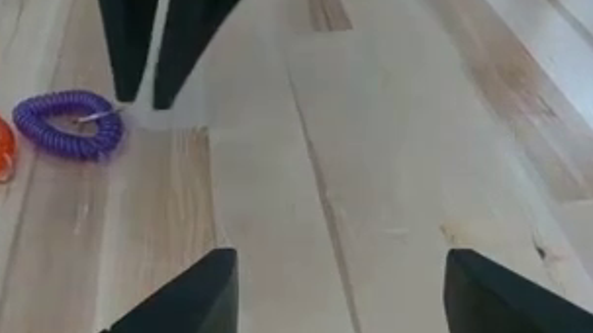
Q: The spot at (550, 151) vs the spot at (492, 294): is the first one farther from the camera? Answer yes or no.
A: Yes
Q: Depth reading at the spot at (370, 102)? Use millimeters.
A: About 314 millimeters
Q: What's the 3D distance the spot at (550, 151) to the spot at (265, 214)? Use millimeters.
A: About 133 millimeters
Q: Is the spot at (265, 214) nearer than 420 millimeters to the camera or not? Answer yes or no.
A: Yes
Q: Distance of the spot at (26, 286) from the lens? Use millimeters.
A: About 228 millimeters
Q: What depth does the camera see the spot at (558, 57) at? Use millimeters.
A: About 346 millimeters
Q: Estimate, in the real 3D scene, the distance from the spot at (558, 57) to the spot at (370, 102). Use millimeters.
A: About 114 millimeters
